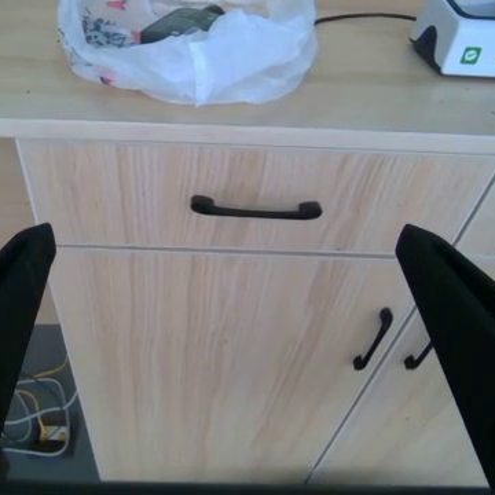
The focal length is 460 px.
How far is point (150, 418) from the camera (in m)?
0.78
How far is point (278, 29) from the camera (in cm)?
38.6
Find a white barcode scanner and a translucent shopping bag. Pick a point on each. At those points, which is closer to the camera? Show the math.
White barcode scanner: at (479, 35), depth ~ 48.0 cm
Translucent shopping bag: at (224, 62), depth ~ 36.3 cm
Comparison: 36.3 < 48.0
Answer: translucent shopping bag
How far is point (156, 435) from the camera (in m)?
0.82
